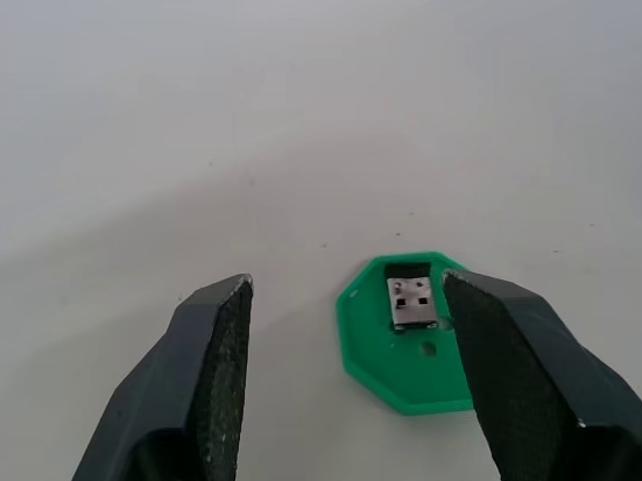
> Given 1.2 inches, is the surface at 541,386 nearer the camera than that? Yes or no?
No.
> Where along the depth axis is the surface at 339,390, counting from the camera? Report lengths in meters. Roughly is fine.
0.12 meters.
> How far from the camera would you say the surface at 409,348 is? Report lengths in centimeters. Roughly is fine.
13 centimeters.
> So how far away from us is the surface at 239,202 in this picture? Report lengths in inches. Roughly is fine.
6 inches.
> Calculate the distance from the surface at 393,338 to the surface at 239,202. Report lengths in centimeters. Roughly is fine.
7 centimeters.
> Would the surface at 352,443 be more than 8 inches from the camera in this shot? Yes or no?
No.
